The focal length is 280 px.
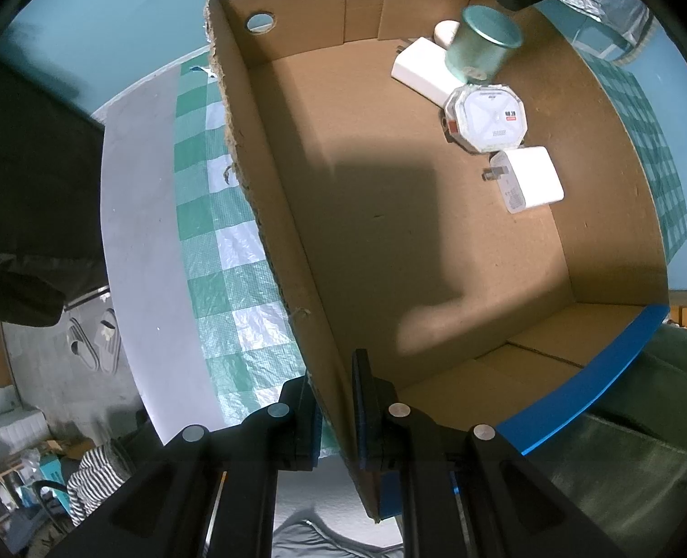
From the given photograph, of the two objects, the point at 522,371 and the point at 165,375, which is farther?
the point at 165,375

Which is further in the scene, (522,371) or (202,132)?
(202,132)

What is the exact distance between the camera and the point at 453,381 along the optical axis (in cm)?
16.5

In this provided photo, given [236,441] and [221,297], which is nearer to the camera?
[236,441]

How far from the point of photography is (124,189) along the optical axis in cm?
18.1

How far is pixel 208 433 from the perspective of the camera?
0.07m

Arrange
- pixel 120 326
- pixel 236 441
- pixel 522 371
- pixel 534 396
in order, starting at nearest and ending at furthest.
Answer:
pixel 236 441, pixel 534 396, pixel 522 371, pixel 120 326

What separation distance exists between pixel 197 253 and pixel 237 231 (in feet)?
0.12

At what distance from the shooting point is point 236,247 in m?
0.18

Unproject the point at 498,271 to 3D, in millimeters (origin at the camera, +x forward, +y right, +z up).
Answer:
(191, 119, 6)

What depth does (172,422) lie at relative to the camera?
0.584 ft

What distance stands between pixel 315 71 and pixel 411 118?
93 mm

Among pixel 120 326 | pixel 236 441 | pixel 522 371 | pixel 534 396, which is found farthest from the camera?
pixel 120 326

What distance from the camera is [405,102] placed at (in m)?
0.19

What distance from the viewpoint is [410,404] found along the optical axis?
15.8cm

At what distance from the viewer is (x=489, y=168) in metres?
0.19

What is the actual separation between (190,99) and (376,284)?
0.23 m

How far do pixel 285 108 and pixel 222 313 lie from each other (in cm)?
16.5

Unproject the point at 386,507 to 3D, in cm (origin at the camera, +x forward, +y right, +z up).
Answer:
(8.0, 1.8, -8.8)

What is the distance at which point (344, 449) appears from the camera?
0.08m

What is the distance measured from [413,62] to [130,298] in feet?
0.98

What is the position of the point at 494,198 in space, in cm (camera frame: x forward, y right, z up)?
(19.2, 12.1, 6.4)

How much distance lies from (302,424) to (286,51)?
0.891ft
